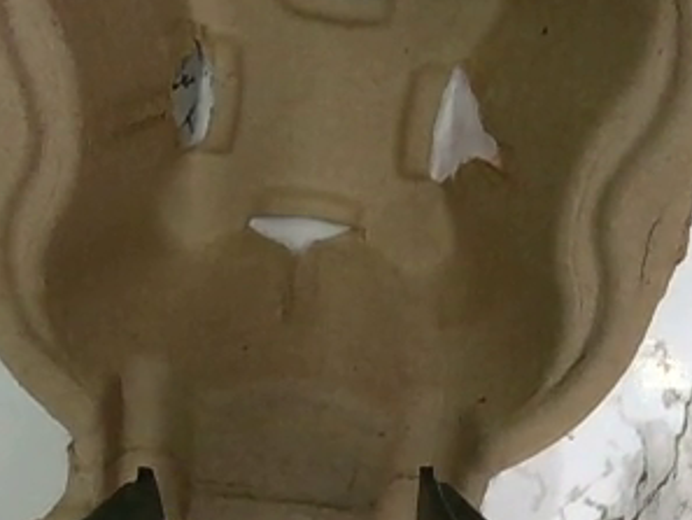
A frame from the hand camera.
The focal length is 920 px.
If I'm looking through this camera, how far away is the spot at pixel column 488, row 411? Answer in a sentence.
From where the picture was taken, the spot at pixel column 488, row 411 is about 13.9cm away.
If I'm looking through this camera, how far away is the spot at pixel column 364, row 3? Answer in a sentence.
From where the picture was taken, the spot at pixel column 364, row 3 is about 15.7cm away.
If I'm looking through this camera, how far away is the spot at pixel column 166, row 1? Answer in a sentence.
From where the picture was taken, the spot at pixel column 166, row 1 is about 14.6cm away.
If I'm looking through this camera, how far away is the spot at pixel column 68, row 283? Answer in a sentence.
From where the picture was taken, the spot at pixel column 68, row 283 is about 13.5cm away.
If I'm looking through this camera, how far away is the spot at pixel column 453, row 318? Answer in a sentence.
From where the picture was taken, the spot at pixel column 453, row 318 is about 15.5cm away.
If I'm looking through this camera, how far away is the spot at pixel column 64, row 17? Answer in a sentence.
From where the picture was taken, the spot at pixel column 64, row 17 is about 12.2cm away.
